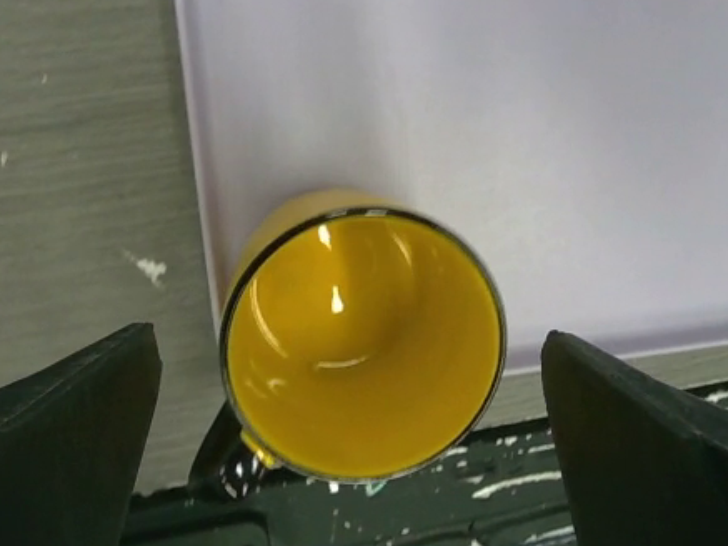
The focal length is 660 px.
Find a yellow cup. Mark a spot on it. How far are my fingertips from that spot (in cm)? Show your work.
Where the fingertips would meet: pixel (349, 342), depth ≈ 14.9 cm
Yellow cup: pixel (364, 322), depth ≈ 27.8 cm
Forward = object depth - fingertip depth = 27.8 - 14.9 = 12.9 cm
Right of the fingertips ≈ 0.4 cm
Down from the fingertips ≈ 0.6 cm
Straight-line distance = √(forward² + right² + down²) = √(12.9² + 0.4² + 0.6²) = 12.9 cm
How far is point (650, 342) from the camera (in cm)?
31.0
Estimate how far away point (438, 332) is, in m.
0.248
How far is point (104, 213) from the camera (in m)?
0.260
